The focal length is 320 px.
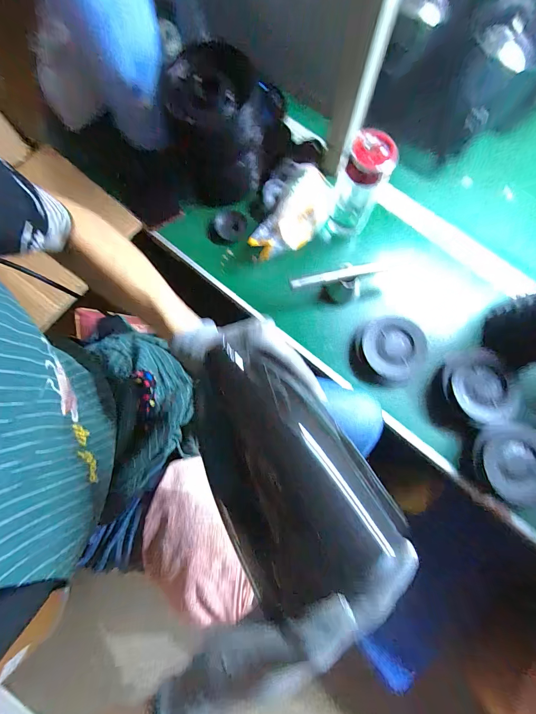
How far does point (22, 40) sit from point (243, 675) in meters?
0.850

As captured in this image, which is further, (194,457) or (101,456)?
(194,457)

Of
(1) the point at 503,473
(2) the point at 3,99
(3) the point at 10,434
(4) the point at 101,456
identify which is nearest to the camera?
(3) the point at 10,434

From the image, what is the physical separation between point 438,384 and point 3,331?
1.861 ft

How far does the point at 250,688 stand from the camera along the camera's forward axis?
198mm

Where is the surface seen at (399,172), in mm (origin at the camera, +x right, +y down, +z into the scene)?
(286, -401, 686)

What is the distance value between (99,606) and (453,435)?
80.3 centimetres

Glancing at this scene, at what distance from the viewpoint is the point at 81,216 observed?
13.33 inches

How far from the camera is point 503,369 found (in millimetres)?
520

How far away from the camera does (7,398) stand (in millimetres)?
225

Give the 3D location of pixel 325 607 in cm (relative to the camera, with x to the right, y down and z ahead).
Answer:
(3.4, 14.8, 18.7)

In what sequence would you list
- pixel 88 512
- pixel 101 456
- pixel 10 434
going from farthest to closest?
pixel 101 456 → pixel 88 512 → pixel 10 434

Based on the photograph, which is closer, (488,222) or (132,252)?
(132,252)

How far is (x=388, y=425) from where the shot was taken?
53.1 centimetres

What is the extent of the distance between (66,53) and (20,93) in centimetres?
16.4

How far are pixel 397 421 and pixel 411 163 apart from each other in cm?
55.5

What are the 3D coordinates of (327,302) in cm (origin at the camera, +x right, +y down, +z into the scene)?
(11.0, -10.2, 58.8)

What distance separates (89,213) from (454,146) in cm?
68.5

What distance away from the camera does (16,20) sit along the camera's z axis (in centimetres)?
47.3

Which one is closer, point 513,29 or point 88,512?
point 88,512

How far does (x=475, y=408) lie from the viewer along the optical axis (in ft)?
1.694

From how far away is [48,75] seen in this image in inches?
21.62

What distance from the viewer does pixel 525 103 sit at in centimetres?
58.6
